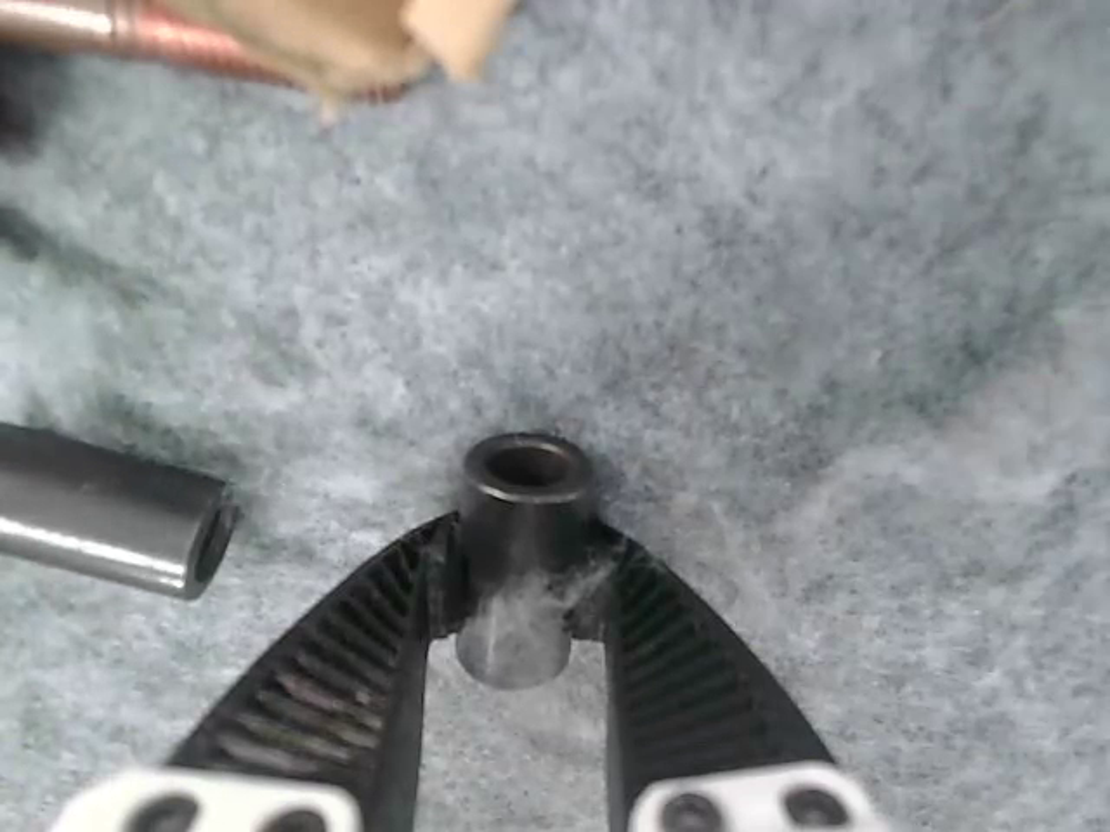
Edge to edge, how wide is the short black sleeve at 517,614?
About 0.021 m.
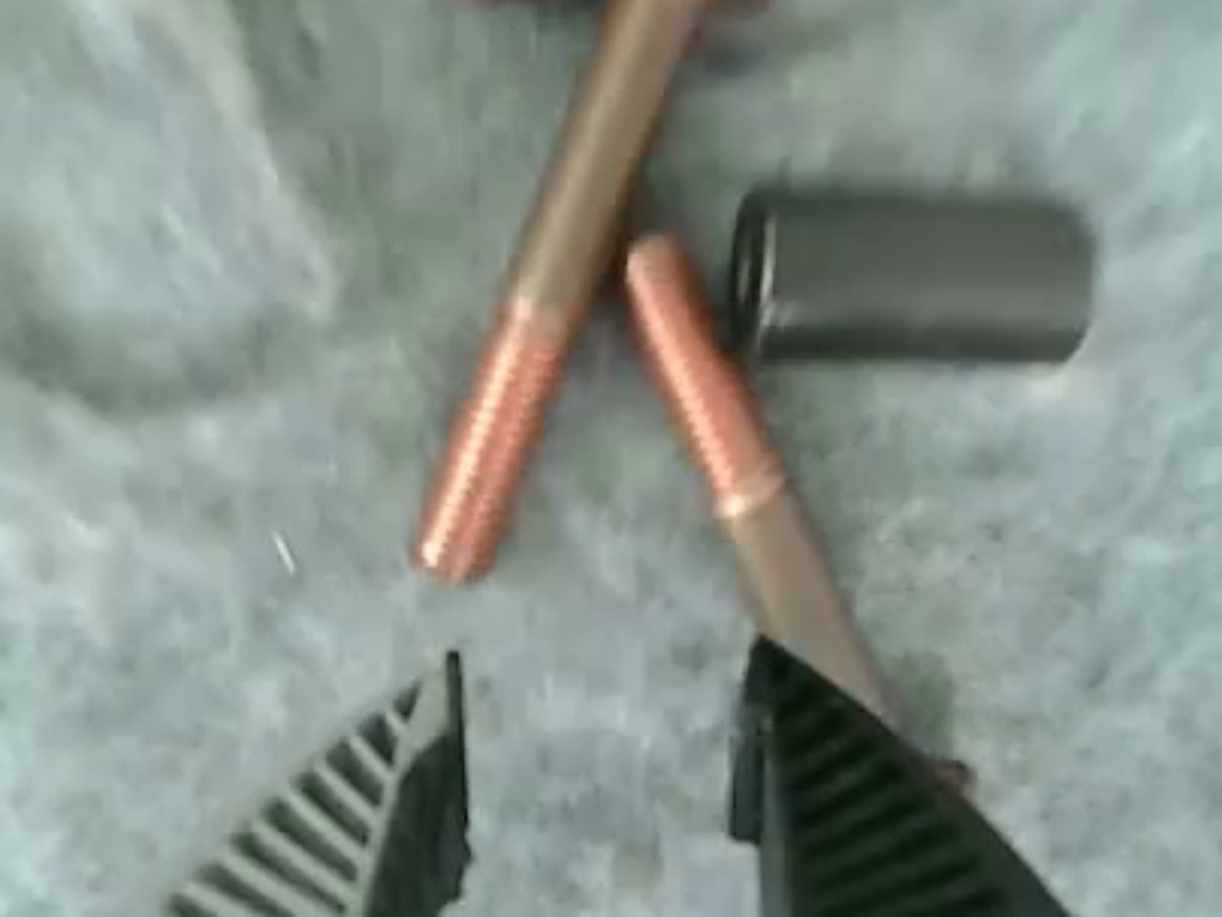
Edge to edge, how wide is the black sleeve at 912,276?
About 0.017 m.
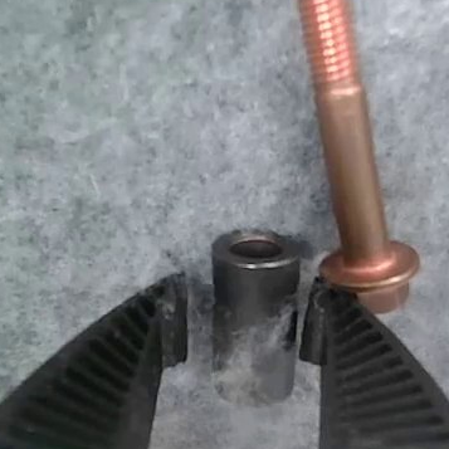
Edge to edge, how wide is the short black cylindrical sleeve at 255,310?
About 0.017 m.
